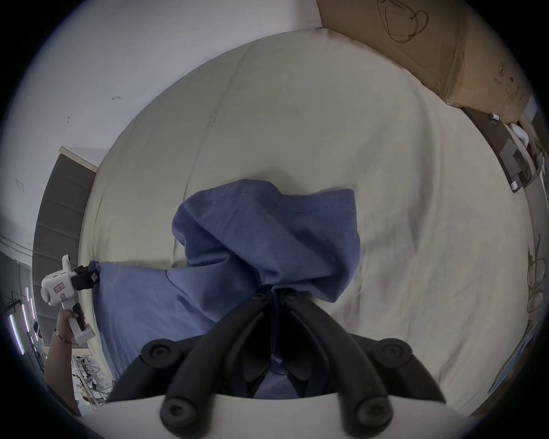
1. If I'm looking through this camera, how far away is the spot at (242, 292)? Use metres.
Close to 0.119 metres.
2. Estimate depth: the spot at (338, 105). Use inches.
Around 5.8 inches.
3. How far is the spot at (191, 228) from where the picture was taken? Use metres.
Maybe 0.135 metres.
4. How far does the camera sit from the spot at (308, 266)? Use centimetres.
About 10.4 centimetres from the camera.
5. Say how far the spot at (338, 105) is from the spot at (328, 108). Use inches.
Straight line: 0.6 inches.
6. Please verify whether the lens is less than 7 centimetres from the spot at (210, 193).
Nope
